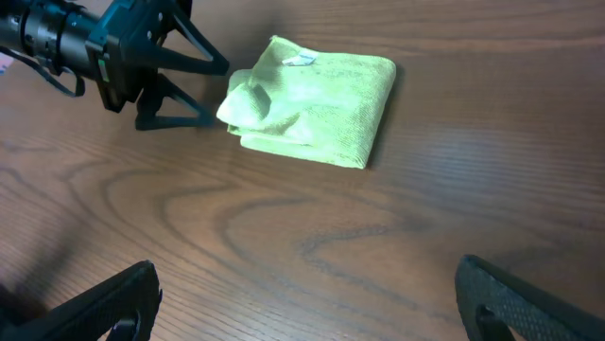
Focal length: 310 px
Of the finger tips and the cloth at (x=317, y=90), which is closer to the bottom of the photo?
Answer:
the finger tips
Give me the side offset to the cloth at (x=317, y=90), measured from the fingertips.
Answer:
right: 1.5 cm
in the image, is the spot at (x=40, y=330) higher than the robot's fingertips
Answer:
no
